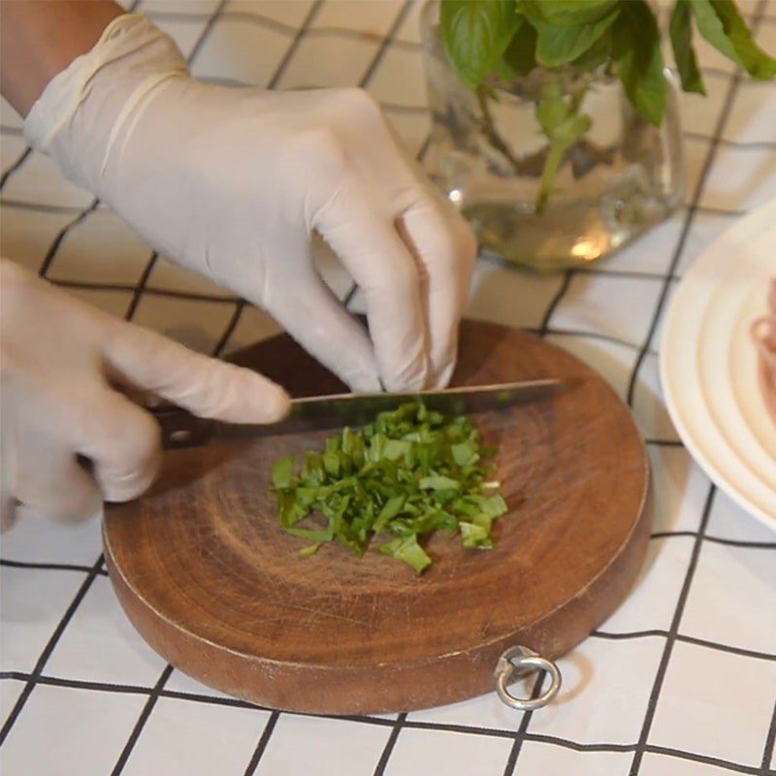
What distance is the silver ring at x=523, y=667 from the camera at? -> Somewhere near 688 mm.
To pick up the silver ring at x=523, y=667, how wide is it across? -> I'd say 25 mm.
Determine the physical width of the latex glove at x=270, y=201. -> Around 92 mm across.
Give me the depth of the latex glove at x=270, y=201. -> It's roughly 741 mm from the lens.
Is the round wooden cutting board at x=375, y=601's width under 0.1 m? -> no
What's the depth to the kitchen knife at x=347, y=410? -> It's roughly 764 mm from the lens.
